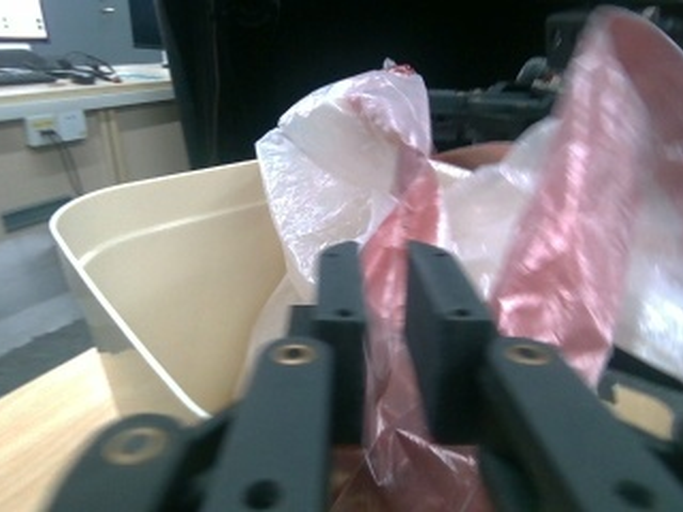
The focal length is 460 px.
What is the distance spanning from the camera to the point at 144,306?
0.708 feet

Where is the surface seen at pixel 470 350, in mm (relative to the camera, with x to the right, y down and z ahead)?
(21, 16, 76)

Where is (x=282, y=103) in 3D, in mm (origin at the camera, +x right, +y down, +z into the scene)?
(-196, -509, 1544)

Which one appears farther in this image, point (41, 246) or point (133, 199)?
point (41, 246)

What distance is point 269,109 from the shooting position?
5.118 feet

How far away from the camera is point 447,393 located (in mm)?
79

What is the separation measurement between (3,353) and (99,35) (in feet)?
12.721

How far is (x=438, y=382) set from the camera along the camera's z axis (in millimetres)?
79

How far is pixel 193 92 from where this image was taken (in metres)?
1.429

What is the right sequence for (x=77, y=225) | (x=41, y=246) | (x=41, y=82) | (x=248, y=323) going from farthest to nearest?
(x=41, y=246)
(x=41, y=82)
(x=248, y=323)
(x=77, y=225)

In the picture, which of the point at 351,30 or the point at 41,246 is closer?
the point at 351,30

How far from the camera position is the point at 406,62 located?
120.7cm

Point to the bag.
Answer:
[383, 321]

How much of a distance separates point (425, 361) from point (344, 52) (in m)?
1.360

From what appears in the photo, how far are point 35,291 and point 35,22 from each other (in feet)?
3.075

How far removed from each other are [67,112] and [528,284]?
1.597 m

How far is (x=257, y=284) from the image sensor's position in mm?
256

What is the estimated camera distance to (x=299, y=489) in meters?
0.045
